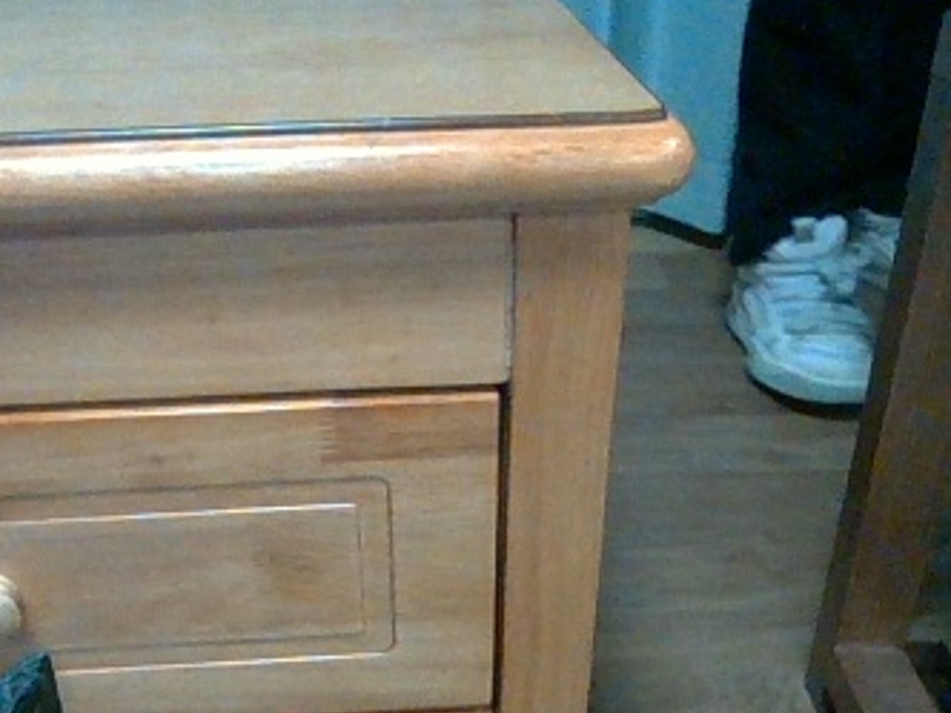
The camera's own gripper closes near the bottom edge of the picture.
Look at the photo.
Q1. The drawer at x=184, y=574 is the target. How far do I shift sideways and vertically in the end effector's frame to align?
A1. left: 0.092 meters; down: 0.183 meters

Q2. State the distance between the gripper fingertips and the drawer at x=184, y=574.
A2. 0.327 meters

